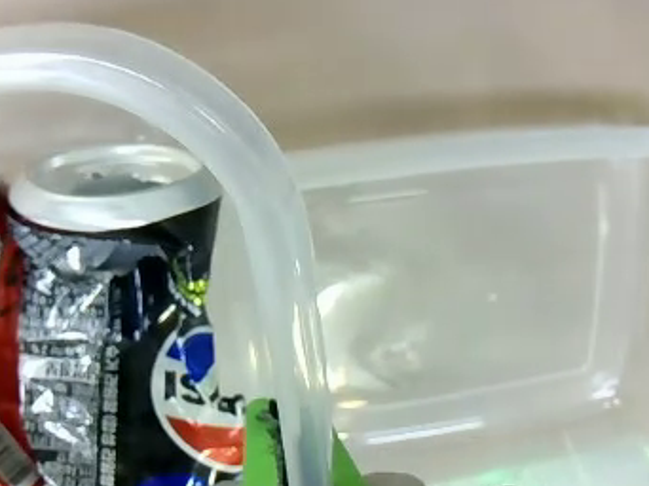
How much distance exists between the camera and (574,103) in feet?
1.053

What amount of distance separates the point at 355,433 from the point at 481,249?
0.401ft

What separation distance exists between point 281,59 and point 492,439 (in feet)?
0.788

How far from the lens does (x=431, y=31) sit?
303 millimetres

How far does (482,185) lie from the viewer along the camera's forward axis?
0.328 meters

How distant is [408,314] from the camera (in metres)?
0.347

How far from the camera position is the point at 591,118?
325 millimetres

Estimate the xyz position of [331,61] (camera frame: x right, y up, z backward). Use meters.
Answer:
(0.003, 0.082, -0.303)

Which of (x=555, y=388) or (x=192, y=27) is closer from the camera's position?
(x=192, y=27)

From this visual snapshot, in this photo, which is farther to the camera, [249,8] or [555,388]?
[555,388]

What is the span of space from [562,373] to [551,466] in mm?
57

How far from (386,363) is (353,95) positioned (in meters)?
0.139

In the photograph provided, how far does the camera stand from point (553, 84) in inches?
12.46

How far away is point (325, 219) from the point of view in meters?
0.326

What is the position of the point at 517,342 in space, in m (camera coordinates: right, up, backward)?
(0.104, -0.053, -0.360)

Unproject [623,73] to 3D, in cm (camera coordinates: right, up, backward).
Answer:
(15.0, 8.6, -31.8)

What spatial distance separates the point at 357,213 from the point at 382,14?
0.308 feet

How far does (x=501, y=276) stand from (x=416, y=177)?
71 millimetres

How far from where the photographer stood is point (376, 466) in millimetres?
378

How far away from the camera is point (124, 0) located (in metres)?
0.284
